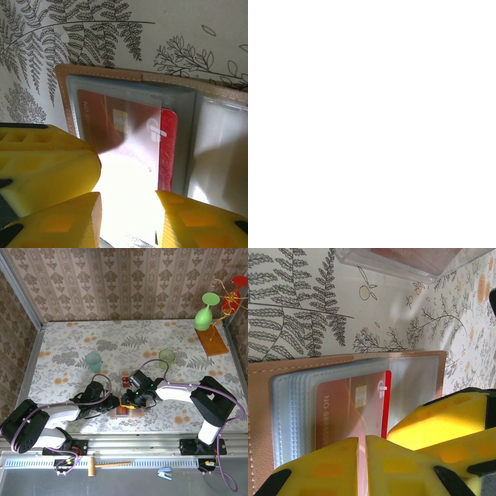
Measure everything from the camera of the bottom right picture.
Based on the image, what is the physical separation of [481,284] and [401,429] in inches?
10.84

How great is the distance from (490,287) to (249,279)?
0.380 m

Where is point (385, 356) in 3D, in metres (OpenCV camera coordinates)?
(0.009, -0.010, 0.130)

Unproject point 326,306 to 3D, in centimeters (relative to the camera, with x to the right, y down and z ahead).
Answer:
(-2.2, -3.1, 9.3)

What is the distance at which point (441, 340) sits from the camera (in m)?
0.212

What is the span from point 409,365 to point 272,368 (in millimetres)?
96

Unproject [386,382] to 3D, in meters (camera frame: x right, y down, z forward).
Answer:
(0.008, 0.006, 0.119)

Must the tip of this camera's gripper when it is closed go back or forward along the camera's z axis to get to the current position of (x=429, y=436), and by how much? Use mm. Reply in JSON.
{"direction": "forward", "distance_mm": 29}

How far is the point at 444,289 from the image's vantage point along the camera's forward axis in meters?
0.198

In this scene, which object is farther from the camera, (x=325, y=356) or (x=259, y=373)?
(x=325, y=356)

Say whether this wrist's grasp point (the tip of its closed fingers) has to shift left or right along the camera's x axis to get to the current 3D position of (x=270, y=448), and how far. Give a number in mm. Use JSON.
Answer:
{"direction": "left", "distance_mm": 37}

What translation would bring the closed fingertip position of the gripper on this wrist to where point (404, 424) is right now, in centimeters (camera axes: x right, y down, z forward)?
(2.5, -0.2, 3.2)

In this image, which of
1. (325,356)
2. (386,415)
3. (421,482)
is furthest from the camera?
(386,415)

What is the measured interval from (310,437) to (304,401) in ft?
0.052

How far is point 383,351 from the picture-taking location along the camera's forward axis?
13.5cm

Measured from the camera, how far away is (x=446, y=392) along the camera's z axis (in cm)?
25.3

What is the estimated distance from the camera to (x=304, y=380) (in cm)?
7.7

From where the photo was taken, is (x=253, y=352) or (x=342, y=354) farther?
(x=342, y=354)

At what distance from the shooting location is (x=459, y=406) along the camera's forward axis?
123 mm

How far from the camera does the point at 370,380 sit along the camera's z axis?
0.106 m

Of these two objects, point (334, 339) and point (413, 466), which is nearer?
point (413, 466)

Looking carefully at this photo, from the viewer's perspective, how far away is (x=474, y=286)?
273 mm

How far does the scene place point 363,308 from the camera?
0.374 feet

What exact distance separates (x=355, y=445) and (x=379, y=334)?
0.073 m

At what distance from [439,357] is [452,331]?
72 millimetres

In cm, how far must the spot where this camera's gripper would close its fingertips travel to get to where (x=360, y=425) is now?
1.4

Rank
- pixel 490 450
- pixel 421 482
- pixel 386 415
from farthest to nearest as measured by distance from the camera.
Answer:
pixel 386 415
pixel 490 450
pixel 421 482
